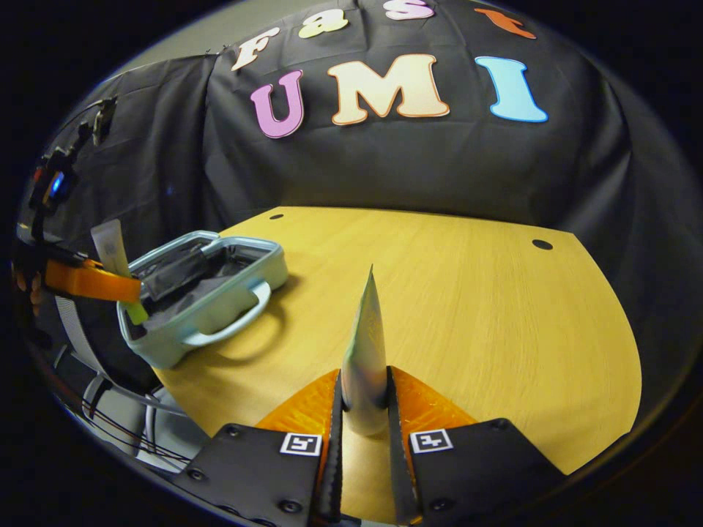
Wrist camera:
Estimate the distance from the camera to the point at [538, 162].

46.5 centimeters

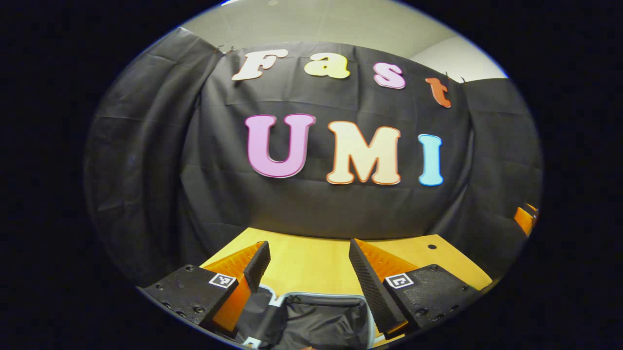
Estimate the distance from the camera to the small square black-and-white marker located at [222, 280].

5.7 centimeters

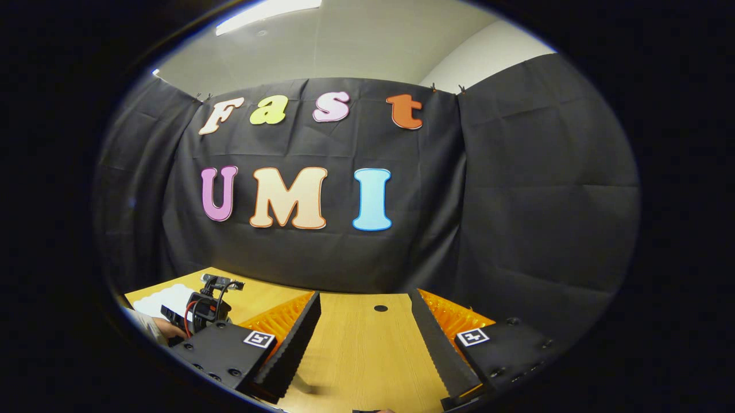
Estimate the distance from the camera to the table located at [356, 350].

40.2 centimeters

